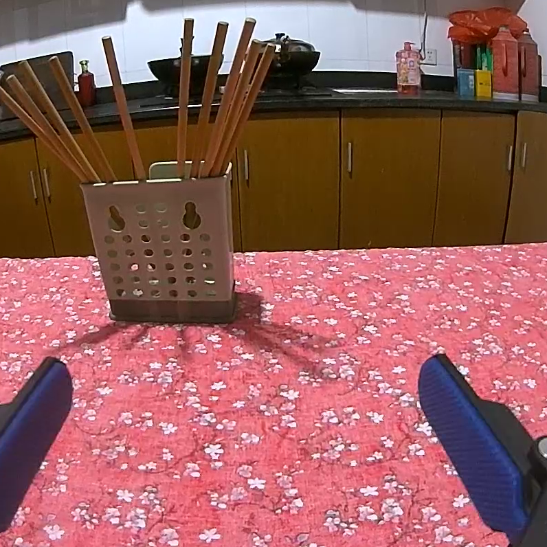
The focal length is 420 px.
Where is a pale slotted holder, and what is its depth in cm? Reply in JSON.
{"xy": [162, 235], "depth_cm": 36.8}
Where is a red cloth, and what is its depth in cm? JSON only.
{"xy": [246, 508], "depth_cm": 21.0}
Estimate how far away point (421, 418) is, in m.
0.26
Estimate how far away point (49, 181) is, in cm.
146.8
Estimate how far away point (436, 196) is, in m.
1.57
